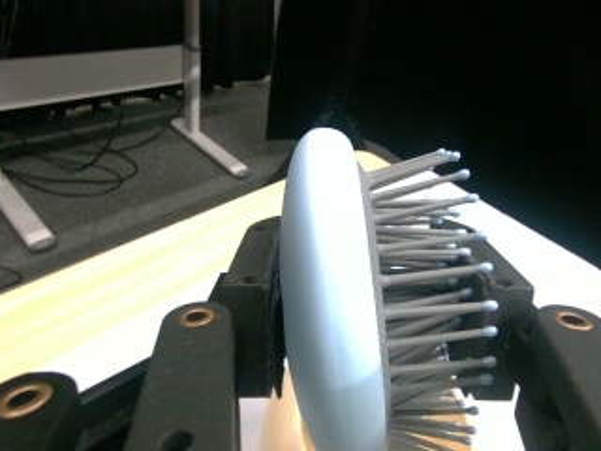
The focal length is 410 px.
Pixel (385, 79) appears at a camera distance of 147.4cm.
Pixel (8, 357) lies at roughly 29.3cm from the camera.
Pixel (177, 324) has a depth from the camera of 7.0cm.
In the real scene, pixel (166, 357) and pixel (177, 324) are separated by 0.8cm, point to point.
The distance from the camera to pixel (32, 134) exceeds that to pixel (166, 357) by 157.7cm.
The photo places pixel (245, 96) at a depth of 222.9cm.
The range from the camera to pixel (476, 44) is 118.8cm.
